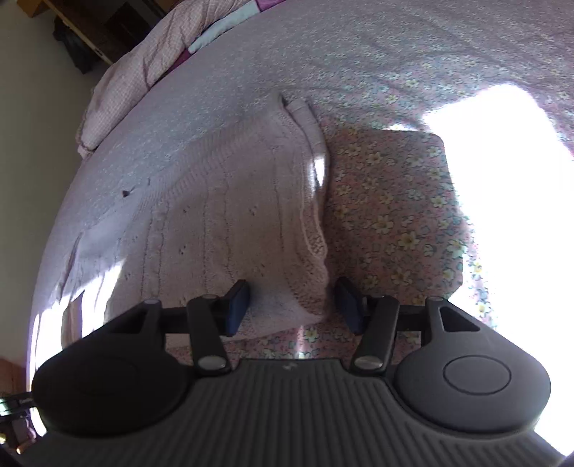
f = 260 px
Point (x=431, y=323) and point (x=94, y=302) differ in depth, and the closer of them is point (x=431, y=323).
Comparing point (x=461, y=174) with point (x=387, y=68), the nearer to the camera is point (x=461, y=174).
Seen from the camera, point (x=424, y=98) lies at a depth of 18.1 cm.
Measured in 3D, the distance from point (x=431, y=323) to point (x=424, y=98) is 18.3 cm.
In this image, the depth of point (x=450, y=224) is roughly 13.1 cm.
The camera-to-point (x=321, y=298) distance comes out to 13.8 cm.
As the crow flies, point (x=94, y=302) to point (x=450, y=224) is 39.9 cm.
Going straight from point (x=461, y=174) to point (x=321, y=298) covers 11.3 cm.
